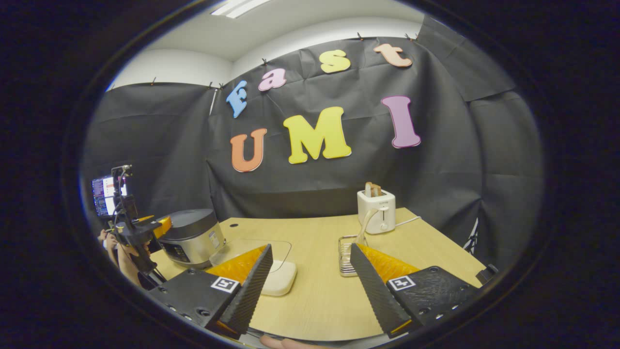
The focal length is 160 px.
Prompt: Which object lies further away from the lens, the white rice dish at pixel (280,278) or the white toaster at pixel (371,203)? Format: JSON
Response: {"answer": "white toaster"}

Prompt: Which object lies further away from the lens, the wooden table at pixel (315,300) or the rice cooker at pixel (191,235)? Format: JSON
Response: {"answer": "rice cooker"}

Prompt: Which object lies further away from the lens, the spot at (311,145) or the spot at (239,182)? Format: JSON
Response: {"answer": "spot at (239,182)"}

